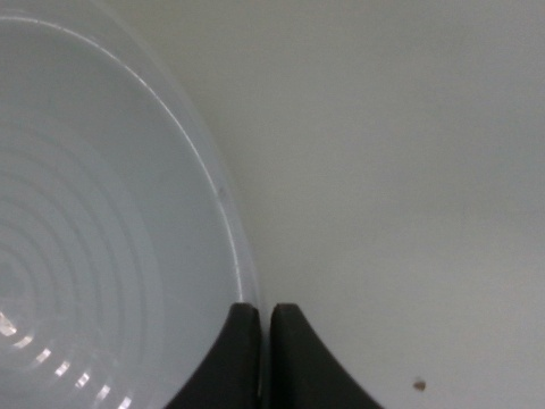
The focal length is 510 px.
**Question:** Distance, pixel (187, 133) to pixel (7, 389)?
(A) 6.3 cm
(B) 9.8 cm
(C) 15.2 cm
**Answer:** (B)

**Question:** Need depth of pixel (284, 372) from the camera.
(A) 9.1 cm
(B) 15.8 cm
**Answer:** (A)

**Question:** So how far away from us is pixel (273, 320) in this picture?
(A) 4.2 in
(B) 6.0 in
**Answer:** (A)

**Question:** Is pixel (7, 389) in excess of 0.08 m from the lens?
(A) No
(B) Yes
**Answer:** (B)

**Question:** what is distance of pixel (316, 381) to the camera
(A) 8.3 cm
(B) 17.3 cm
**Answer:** (A)

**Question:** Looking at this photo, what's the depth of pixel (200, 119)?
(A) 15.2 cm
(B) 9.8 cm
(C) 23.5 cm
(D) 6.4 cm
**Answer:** (A)

